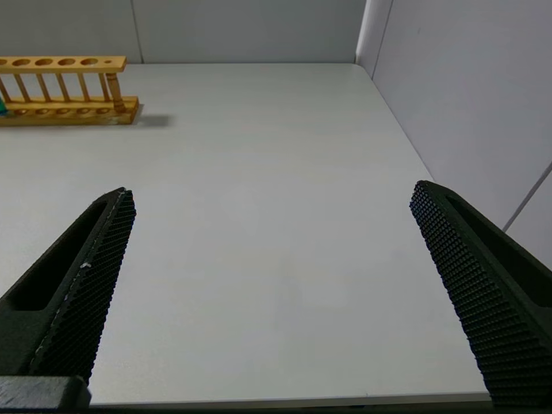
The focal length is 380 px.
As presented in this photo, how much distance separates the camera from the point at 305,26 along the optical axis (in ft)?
2.448

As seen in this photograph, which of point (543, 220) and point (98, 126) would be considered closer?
point (543, 220)

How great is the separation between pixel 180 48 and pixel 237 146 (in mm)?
333

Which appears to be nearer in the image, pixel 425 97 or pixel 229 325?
pixel 229 325

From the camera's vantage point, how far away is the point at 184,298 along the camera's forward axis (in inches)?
12.00

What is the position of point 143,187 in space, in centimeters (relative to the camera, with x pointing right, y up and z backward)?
(-15.7, 2.3, -43.0)

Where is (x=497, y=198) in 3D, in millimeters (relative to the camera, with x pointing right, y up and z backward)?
(228, 9, -405)

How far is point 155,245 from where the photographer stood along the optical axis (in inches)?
13.93

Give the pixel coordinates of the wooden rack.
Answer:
(64, 61)

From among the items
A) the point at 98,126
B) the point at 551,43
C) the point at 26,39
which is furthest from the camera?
the point at 26,39

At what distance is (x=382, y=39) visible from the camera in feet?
2.299

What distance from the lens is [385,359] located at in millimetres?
296

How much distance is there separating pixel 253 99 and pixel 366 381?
502mm

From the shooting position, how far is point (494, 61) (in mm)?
416

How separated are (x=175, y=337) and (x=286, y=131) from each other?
38.1 centimetres

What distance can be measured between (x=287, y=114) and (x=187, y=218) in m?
0.304

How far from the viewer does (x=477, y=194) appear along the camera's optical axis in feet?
1.424

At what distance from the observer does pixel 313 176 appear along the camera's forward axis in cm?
49.0
